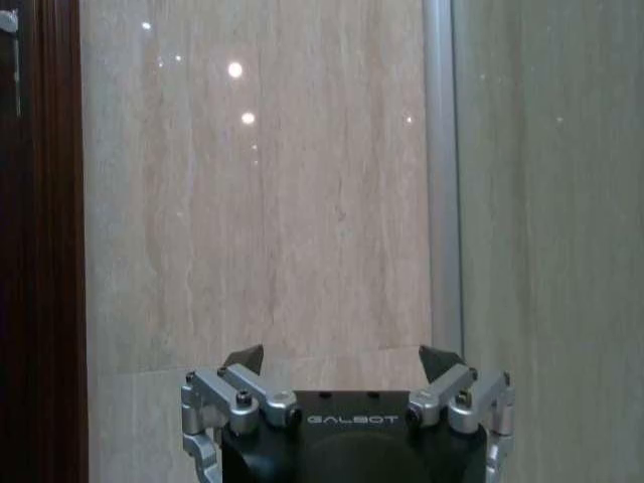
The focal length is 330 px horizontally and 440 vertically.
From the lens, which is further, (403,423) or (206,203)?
(206,203)

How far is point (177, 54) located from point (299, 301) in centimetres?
32.1

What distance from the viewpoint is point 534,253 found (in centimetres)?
53.7

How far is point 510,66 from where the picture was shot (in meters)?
0.53

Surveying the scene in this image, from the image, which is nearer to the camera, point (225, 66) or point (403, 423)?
point (403, 423)

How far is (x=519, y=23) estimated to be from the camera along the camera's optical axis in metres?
0.53

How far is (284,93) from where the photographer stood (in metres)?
0.49

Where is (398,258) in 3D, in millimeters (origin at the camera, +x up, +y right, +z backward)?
(-13, 115, -512)

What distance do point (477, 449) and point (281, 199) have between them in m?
0.40

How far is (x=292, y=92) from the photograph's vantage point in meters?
0.49

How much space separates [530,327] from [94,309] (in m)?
0.67

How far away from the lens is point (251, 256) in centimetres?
47.7

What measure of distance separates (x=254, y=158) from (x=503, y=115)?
40.4 centimetres

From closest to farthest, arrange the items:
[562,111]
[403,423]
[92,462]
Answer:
[403,423] → [92,462] → [562,111]

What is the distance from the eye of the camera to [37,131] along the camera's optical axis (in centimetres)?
41.6

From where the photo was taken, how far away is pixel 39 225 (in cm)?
41.6

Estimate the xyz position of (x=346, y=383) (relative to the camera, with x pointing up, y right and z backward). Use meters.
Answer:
(-0.157, 0.031, -0.496)

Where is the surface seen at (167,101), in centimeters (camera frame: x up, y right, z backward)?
(15.6, -22.7, -46.0)

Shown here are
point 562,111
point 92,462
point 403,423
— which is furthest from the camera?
point 562,111

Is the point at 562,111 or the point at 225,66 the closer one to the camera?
the point at 225,66

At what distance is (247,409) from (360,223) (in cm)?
39.1

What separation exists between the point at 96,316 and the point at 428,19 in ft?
1.95

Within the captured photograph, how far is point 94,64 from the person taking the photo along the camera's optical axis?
0.44m
